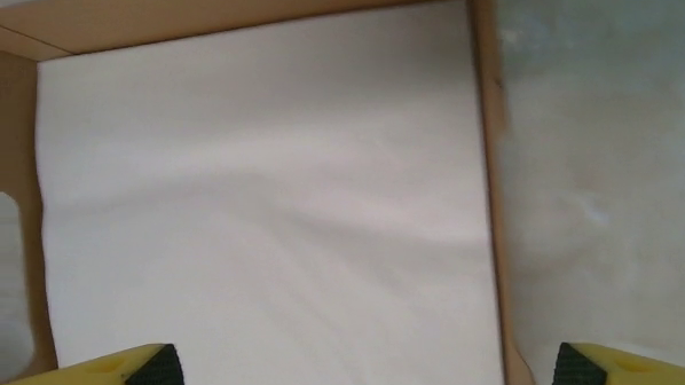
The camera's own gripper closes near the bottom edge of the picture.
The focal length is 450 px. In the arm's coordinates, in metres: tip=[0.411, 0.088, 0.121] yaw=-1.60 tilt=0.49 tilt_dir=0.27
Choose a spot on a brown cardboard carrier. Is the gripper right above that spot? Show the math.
Brown cardboard carrier: at (199, 2)
Going straight down, the gripper lands at: (406, 278)
Offset right in the image ≈ -0.079 m
Offset up in the image ≈ 0.114 m
Image right, in the arm's axes = (cos(yaw), sin(yaw)) = (cos(-1.60), sin(-1.60)) = (-0.029, -1.000)
Image up, in the arm's axes = (-sin(yaw), cos(yaw)) = (1.000, -0.029)
Move = offset right * image right + offset up * image up = -0.079 * (-0.029, -1.000) + 0.114 * (1.000, -0.029) = (0.116, 0.076) m
Target = tip + move = (0.411, 0.088) + (0.116, 0.076) = (0.527, 0.164) m
Distance to move = sqrt(0.116^2 + 0.076^2) = 0.139 m
Lined up (within 0.02 m)? 0.139 >= 0.02, so no
